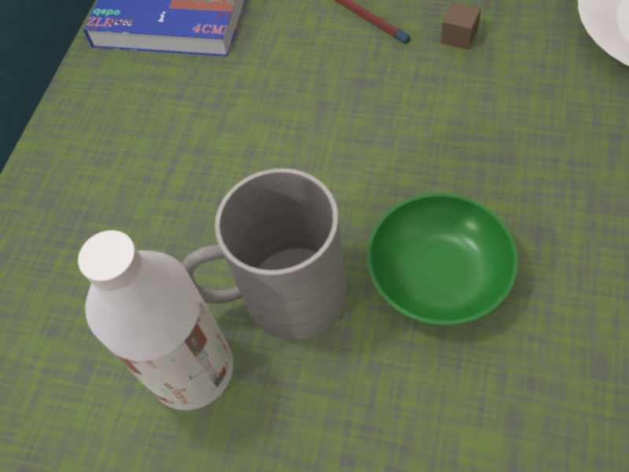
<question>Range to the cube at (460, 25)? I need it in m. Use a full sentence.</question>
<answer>The range from the camera to the cube at (460, 25) is 0.627 metres.</answer>
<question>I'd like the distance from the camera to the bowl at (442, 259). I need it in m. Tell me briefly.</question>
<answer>The bowl at (442, 259) sits 0.535 metres from the camera.</answer>
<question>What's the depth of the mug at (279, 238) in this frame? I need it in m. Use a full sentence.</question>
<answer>The camera sees the mug at (279, 238) at a depth of 0.534 metres.</answer>
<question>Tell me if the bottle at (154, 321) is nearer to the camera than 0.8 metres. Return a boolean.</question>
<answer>True</answer>
